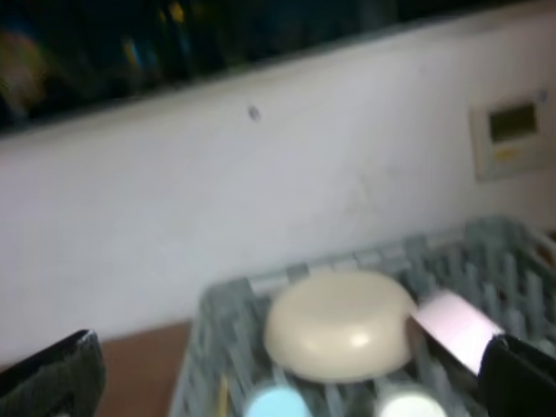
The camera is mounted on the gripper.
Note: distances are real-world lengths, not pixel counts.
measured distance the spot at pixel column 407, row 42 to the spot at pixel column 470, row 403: 504 mm
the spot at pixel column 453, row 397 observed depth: 441 mm
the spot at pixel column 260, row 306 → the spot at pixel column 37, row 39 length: 518 mm
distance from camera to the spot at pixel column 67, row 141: 654 mm
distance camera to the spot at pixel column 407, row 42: 620 mm
